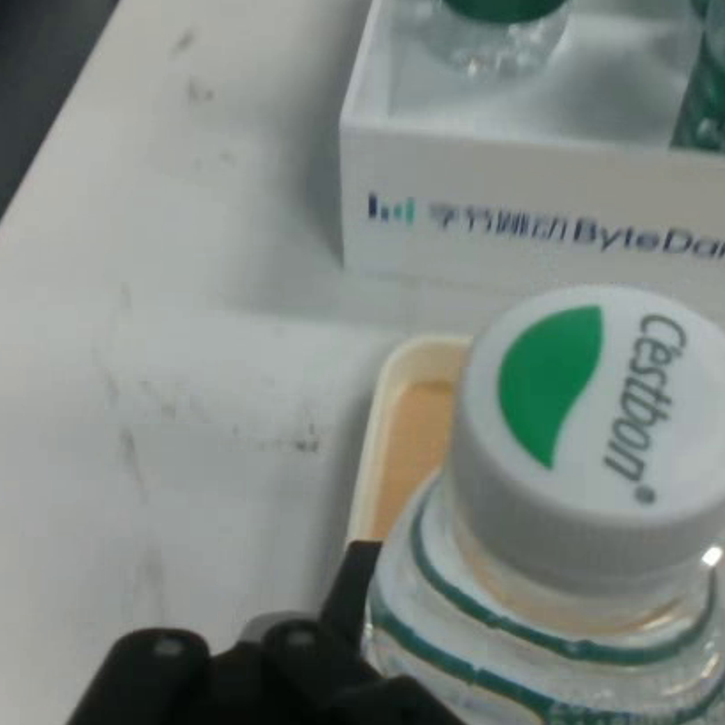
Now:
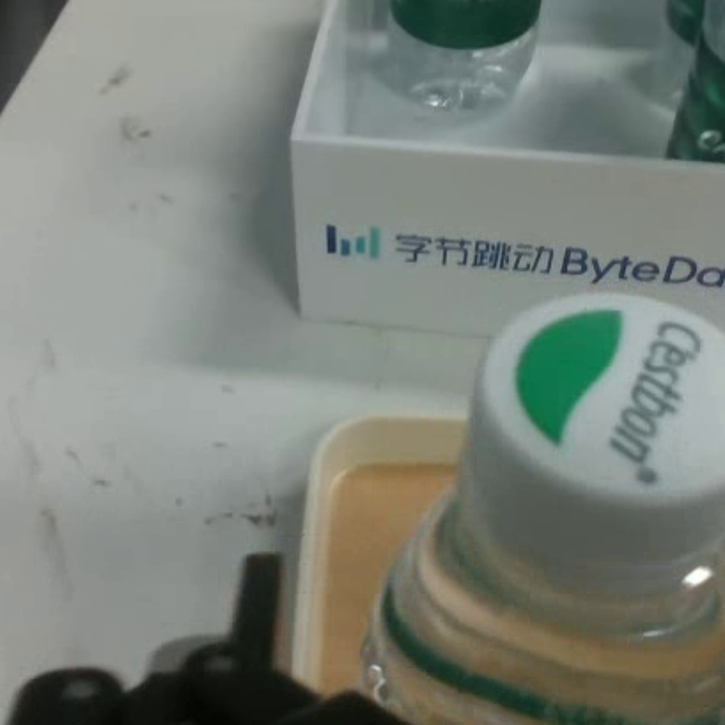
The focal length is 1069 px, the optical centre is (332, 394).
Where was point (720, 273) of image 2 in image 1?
[713, 245]
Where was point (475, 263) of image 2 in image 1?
[498, 229]
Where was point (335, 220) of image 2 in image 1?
[377, 190]
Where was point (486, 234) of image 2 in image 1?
[509, 206]
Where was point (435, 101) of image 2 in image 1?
[473, 68]
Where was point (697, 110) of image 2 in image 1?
[697, 101]
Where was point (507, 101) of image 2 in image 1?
[541, 69]
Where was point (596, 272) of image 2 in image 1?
[604, 240]
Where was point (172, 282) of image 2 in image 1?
[232, 235]
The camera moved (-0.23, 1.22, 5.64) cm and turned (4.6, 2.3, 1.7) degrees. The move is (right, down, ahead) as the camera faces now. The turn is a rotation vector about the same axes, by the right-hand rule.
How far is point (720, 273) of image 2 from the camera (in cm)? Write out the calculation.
Match in image 1: (713, 245)
Lens distortion: small
Corrected for the turn = (713, 245) rotated by (-4.6, -2.3, -1.7) degrees = (659, 323)
Shift in x = 659 − 720 = -61 px
Pixels from centre = 659 − 332 = 327 px
Depth = (focal length × move right − pixels from centre × move ahead) / shift = (1069 × (-0.23) − 327 × 5.64) / (-61) = (-245.87 − 1844.28) / (-61) = -2090.15 / (-61) = 34.3 cm
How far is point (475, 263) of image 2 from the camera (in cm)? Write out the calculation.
Match in image 1: (498, 229)
Lens distortion: small
Corrected for the turn = (498, 229) rotated by (-4.6, -2.3, -1.7) degrees = (449, 312)
Shift in y = 312 − 263 = 49 px
Pixels from centre = 312 − 394 = -82 px
Depth = (focal length × move down − pixels from centre × move ahead) / shift = (1069 × 1.22 − (-82) × 5.64) / 49 = (1304.18 − (-462.48)) / 49 = 1766.66 / 49 = 36.1 cm
